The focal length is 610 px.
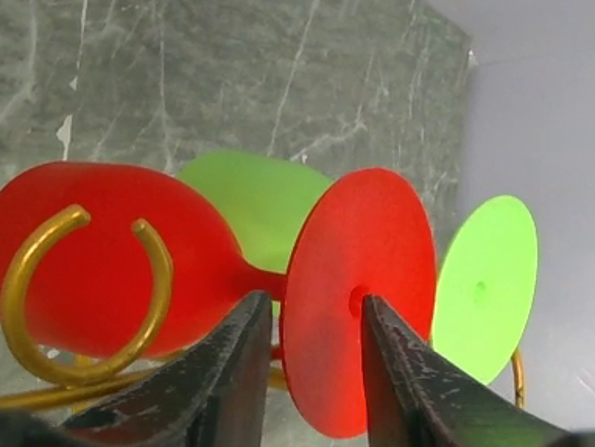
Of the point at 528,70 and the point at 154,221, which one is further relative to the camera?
the point at 528,70

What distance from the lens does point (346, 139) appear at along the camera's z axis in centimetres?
70.1

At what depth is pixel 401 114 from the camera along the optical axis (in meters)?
0.782

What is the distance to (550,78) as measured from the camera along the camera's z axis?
87.3 cm

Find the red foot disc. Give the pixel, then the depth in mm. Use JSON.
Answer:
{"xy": [355, 242], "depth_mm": 163}

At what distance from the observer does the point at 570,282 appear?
0.814 meters

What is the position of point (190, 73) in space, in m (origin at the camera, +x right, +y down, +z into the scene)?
(-0.092, -0.130, 0.536)

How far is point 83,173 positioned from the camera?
23.5 cm

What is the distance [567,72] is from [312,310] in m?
0.837

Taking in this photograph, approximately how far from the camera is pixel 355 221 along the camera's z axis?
0.162 metres

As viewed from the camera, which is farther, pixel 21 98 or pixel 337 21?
pixel 337 21

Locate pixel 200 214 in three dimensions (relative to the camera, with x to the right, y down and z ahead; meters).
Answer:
(-0.034, -0.003, 0.217)

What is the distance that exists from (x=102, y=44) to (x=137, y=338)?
40.3 cm

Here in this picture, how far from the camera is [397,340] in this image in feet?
0.374

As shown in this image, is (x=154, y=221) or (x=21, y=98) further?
(x=21, y=98)

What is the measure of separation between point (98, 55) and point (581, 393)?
0.708 meters

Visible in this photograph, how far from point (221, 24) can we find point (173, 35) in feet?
0.186

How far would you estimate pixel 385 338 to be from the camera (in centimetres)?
11.7
